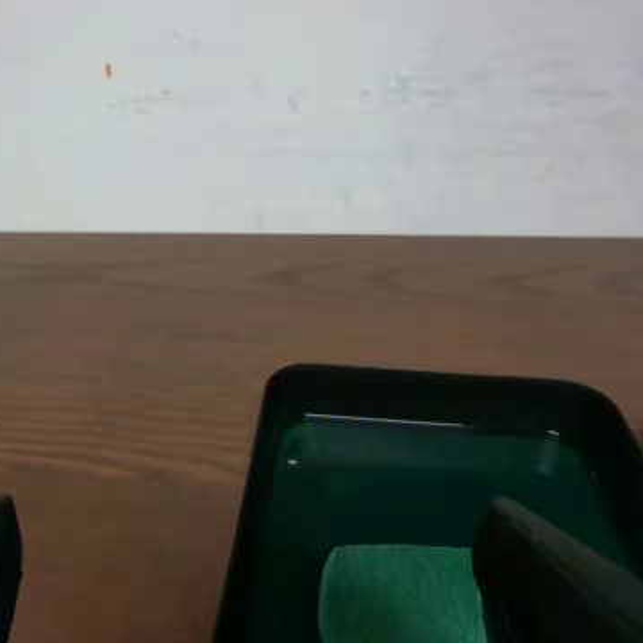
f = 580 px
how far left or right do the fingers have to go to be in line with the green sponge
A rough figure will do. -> Right: 59 millimeters
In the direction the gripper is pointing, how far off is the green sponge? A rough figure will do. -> Approximately 87 millimeters
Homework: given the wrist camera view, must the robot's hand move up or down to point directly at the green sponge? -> Down
